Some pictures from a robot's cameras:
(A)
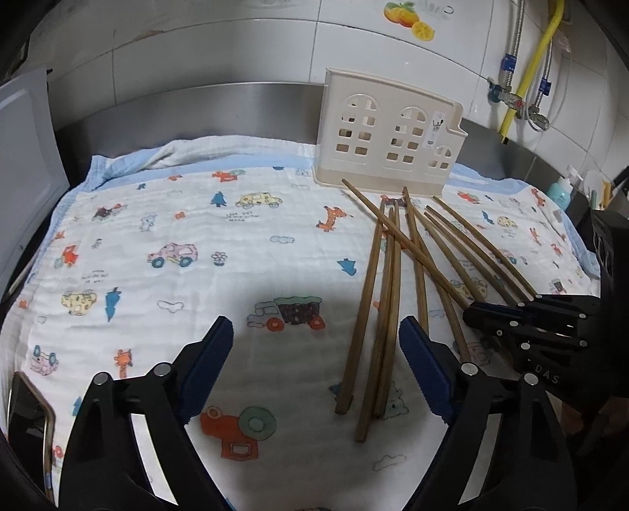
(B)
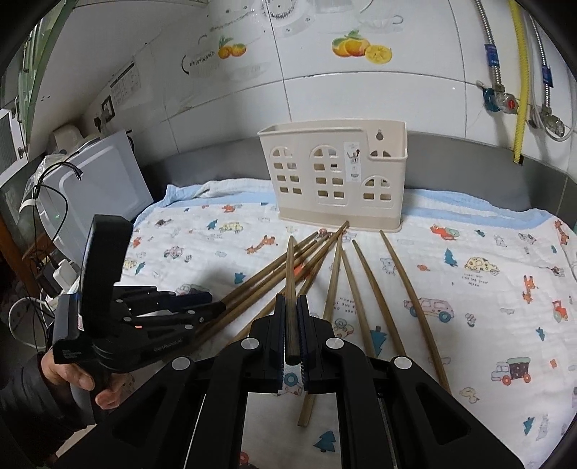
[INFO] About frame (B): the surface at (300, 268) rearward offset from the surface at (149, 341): 5.5 inches
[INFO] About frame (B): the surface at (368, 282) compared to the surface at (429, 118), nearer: The surface at (368, 282)
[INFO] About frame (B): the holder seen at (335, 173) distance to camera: 10.3 inches
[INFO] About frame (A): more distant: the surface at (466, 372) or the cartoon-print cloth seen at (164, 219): The cartoon-print cloth seen at (164, 219)
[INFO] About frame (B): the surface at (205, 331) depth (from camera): 8.3 inches
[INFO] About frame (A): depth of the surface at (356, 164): 10.8 inches
